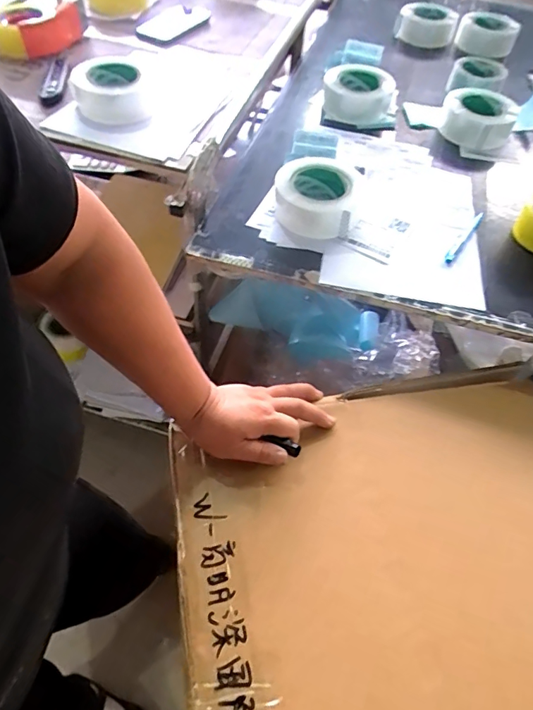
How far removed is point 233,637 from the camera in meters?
0.41

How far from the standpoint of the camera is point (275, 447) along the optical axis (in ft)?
1.61

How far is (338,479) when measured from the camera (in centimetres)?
50.9

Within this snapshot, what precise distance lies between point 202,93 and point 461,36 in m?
0.69

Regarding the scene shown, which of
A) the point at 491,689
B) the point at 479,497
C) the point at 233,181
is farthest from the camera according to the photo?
the point at 233,181

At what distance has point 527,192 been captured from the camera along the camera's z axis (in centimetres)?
88.5

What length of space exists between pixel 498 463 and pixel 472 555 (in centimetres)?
11.1

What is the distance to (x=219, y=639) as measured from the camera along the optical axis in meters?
0.41

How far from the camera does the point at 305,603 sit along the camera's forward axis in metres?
0.43

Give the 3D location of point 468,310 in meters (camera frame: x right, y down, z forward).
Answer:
(0.252, -0.055, 0.583)

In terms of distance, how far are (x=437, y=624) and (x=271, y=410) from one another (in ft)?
0.83

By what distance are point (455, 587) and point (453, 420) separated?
18.6cm

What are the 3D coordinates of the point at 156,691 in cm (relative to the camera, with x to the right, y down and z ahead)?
(-24.3, 74.2, 103.1)

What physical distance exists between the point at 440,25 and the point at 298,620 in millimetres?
1207

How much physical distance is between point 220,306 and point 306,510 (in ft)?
2.06

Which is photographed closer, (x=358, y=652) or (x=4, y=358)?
(x=4, y=358)

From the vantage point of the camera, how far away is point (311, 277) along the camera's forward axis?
2.042ft

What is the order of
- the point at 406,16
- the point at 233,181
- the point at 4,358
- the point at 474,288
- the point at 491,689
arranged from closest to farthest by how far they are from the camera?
the point at 4,358, the point at 491,689, the point at 474,288, the point at 233,181, the point at 406,16

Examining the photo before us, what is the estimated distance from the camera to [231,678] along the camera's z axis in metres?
0.39

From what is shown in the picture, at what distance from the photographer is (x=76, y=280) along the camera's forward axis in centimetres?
40.0

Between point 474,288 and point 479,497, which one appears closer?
point 479,497

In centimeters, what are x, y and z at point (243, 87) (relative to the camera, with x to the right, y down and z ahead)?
(-4.3, -50.4, 88.1)

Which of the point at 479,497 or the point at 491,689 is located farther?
the point at 479,497
